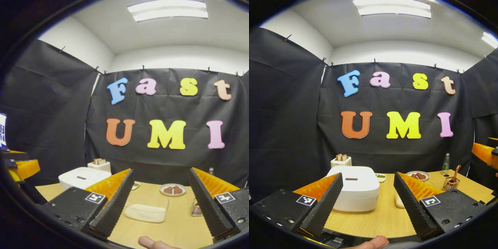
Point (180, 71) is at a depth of 1072 millimeters.
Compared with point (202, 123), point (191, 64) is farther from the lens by 563 millimeters.
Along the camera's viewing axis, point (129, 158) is 1053 millimeters out.
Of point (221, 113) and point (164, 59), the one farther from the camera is point (164, 59).
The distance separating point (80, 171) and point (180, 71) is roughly 1462 millimeters.
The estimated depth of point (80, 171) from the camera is 567 millimeters.
